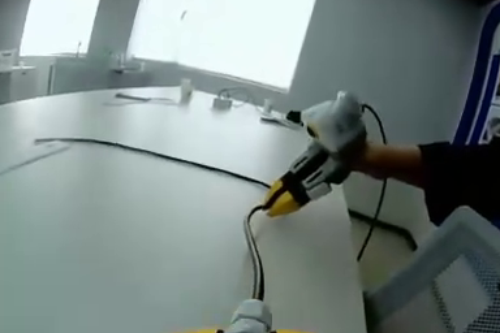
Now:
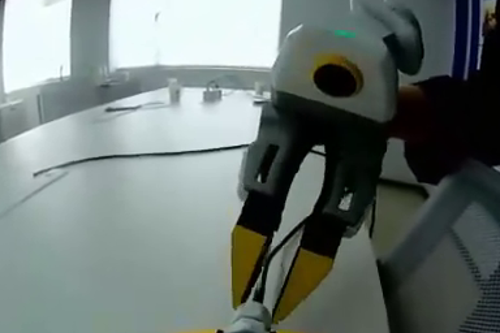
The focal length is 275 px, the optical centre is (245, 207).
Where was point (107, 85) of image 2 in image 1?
[121, 71]
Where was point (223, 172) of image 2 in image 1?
[222, 185]
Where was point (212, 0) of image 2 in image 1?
[241, 11]
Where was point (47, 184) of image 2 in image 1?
[46, 154]
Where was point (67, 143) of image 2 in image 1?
[71, 119]
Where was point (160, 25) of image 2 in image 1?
[185, 24]
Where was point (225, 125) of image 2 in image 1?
[230, 136]
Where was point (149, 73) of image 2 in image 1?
[164, 68]
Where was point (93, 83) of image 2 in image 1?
[107, 67]
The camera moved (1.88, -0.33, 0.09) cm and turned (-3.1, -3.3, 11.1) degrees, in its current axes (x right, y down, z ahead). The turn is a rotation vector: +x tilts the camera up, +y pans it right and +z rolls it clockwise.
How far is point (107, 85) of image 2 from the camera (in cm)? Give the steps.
Match in image 1: (121, 71)
Lens distortion: too large to triangulate
Estimated depth ≈ 244.1 cm
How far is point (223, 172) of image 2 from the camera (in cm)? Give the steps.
Match in image 1: (222, 185)
Lens distortion: small
With the camera's turn undone = (222, 185) rotated by (3.1, 3.3, -11.1) degrees = (232, 173)
Shift in x = 232 - 223 = 9 px, too small to triangulate
Estimated depth ≈ 52.4 cm
